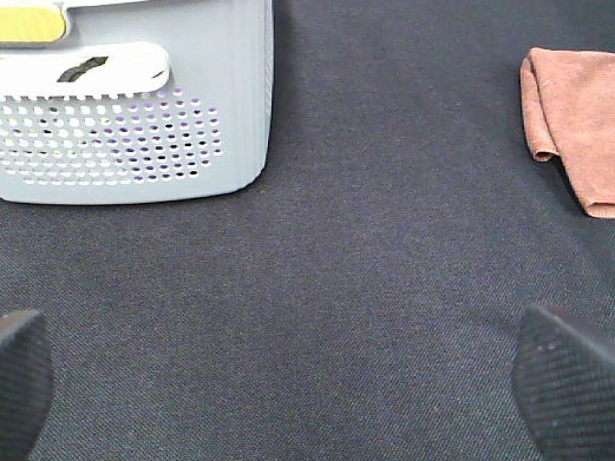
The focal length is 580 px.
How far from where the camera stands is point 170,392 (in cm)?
36.2

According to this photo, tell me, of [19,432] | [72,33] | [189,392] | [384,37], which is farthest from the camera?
[384,37]

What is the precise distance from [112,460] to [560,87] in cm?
45.3

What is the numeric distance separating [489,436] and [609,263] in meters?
0.165

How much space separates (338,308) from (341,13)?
14.14 inches

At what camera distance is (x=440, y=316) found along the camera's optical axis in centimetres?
39.9

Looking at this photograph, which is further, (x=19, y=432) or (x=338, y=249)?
(x=338, y=249)

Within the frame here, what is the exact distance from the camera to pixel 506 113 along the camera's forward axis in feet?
1.724

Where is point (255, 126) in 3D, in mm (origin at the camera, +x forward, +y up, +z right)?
(408, 74, -37)

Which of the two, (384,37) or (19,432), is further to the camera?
(384,37)

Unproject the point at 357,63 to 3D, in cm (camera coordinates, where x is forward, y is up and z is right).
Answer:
(56.6, 16.4, 4.9)

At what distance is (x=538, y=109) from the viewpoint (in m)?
0.506

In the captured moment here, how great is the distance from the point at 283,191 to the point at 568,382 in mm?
365

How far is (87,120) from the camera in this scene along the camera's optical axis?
368 mm

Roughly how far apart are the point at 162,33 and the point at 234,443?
239 mm

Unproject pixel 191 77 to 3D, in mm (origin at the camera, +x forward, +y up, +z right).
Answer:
(350, 94, -71)

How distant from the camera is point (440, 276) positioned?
41.7 centimetres

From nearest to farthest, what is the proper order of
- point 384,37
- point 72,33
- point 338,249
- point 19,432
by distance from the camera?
point 19,432, point 72,33, point 338,249, point 384,37

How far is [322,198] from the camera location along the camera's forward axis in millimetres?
457

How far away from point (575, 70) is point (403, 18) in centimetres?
18.2

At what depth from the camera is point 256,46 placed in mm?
355

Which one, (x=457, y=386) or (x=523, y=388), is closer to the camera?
(x=523, y=388)

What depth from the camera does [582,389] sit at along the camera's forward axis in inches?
4.11
